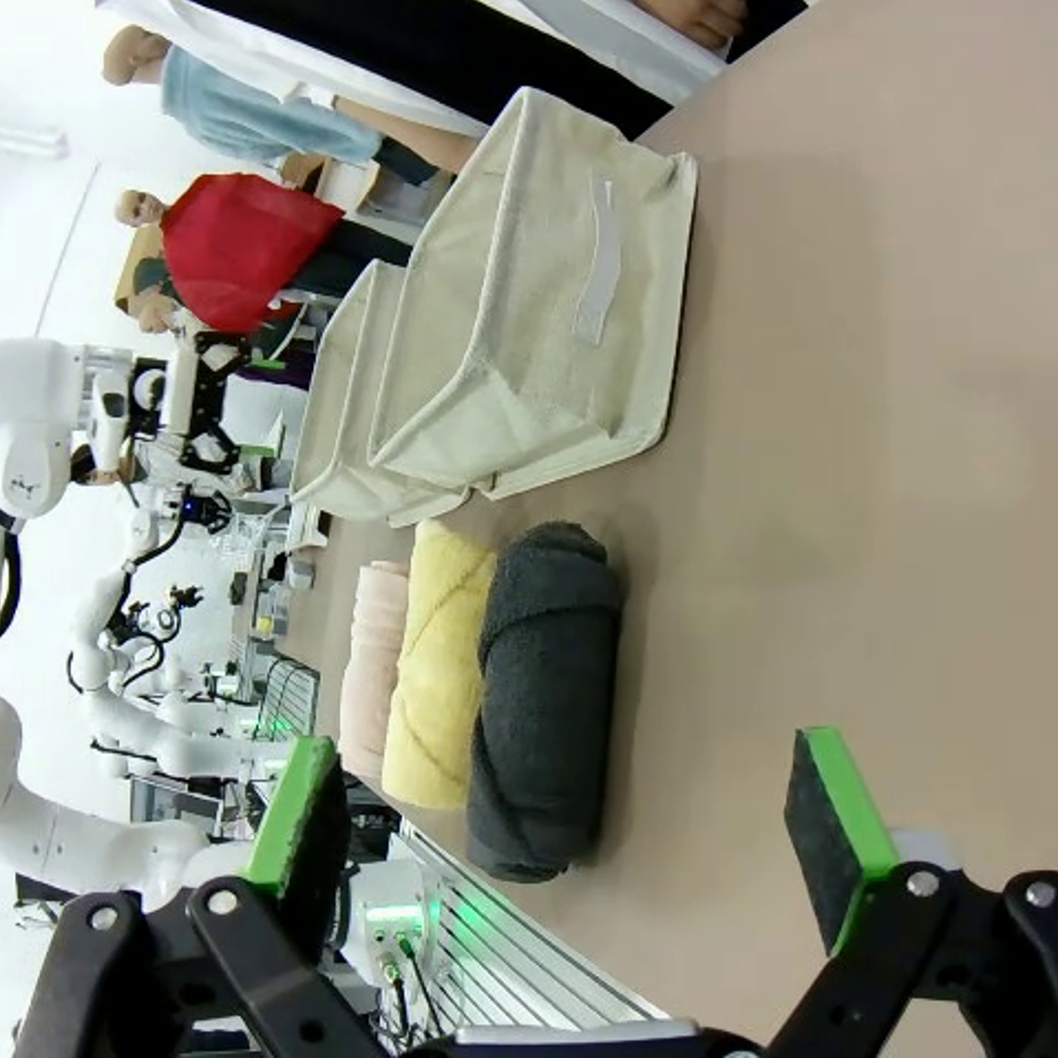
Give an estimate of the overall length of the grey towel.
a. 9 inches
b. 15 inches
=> a
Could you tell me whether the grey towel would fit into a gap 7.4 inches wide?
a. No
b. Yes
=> b
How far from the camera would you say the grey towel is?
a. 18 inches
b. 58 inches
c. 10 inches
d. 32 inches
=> a
